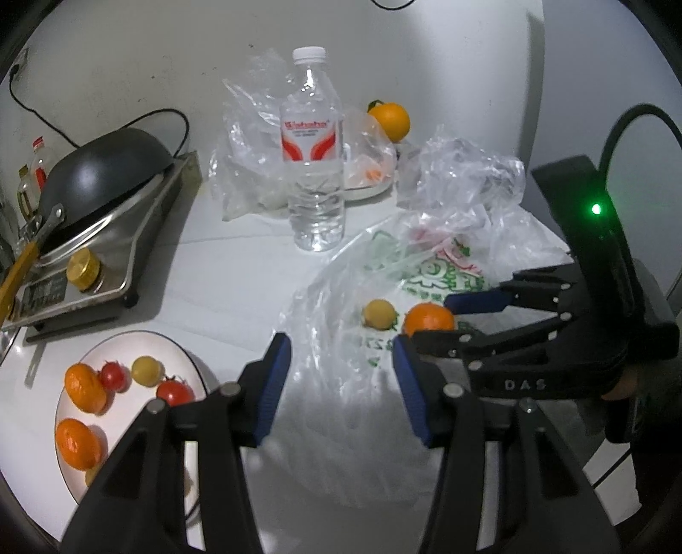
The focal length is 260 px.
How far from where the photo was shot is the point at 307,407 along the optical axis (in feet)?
0.530

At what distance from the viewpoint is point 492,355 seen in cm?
11.8

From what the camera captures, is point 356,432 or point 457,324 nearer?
point 356,432

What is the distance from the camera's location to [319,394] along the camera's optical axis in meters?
0.165

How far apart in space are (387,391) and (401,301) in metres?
0.094

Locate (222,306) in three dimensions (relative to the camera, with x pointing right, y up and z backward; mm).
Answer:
(-115, -30, -241)

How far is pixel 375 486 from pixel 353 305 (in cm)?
15.0

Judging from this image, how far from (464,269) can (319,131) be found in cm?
20.4

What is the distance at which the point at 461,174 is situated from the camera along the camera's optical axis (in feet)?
0.817

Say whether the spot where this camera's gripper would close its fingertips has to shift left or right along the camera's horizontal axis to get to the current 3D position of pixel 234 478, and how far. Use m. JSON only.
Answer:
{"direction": "left", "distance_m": 0.023}

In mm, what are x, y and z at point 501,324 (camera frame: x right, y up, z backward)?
(159, -47, -216)

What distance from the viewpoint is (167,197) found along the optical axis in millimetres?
353

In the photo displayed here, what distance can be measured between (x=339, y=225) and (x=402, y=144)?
1.138 ft

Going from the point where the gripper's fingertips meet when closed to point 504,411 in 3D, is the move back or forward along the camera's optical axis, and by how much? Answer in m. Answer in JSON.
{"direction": "back", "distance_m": 0.070}

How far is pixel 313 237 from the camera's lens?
29.6 centimetres

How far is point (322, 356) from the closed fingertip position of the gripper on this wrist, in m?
0.034

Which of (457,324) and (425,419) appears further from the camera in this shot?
(457,324)

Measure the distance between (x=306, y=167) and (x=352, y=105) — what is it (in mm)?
399

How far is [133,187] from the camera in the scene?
0.275 m

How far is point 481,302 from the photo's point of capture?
0.597 ft

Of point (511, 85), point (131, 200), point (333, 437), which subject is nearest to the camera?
point (333, 437)

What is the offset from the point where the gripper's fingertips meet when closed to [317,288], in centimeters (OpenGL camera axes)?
(-1.4, 2.6, -4.7)

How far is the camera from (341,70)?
1.469 feet

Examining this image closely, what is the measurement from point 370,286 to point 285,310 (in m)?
0.082

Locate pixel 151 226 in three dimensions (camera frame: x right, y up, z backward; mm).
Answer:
(-253, 67, -283)

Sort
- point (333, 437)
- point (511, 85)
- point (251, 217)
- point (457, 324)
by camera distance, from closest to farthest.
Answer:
point (333, 437) < point (457, 324) < point (251, 217) < point (511, 85)

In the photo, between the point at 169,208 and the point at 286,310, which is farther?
the point at 169,208
